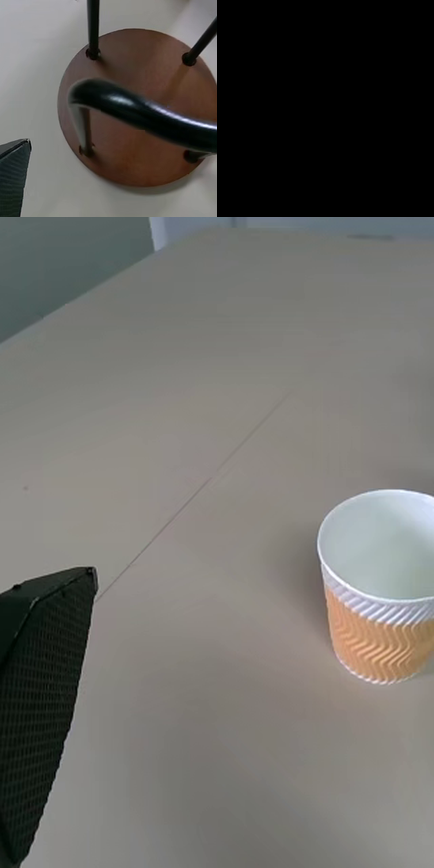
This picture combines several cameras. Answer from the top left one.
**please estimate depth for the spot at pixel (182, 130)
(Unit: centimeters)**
6.4 cm.

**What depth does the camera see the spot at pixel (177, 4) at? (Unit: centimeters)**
21.4 cm.

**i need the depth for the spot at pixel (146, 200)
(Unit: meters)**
0.168 m.

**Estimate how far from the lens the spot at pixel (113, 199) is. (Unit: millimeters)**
167 mm.

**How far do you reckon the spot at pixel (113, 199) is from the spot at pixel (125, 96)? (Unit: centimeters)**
11.6 cm.

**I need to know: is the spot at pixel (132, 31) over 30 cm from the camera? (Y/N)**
N.

